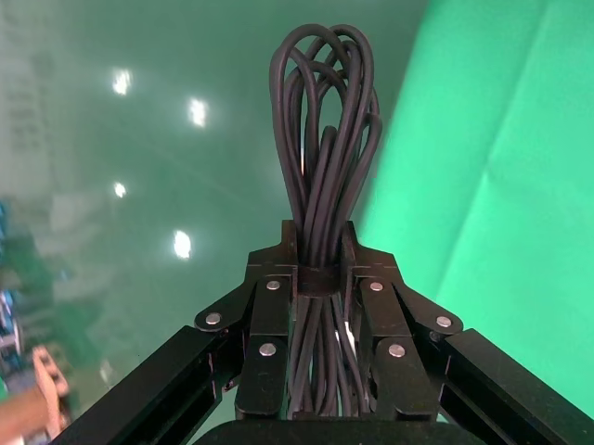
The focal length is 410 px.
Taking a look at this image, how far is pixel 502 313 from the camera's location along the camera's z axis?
0.44 metres

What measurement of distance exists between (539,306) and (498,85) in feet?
0.74

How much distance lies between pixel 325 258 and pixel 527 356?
38.3cm

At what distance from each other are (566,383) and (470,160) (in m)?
0.25

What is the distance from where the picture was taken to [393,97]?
1.547 feet

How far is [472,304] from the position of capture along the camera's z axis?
0.46 m

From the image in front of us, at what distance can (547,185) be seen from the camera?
380mm

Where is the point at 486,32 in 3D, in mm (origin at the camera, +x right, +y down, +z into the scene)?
(186, -186, 395)

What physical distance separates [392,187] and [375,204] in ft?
0.11

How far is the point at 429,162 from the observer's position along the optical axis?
461 mm

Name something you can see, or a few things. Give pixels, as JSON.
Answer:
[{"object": "data cable", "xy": [329, 120]}]

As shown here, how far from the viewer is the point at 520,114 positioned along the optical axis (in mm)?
385

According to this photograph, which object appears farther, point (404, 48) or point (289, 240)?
point (404, 48)

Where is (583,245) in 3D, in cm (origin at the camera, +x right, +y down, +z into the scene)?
(26.5, 2.1, 37.1)

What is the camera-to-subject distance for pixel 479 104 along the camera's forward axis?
41.2 cm

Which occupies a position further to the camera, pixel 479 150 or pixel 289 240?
pixel 479 150

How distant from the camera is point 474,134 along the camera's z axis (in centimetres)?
42.1
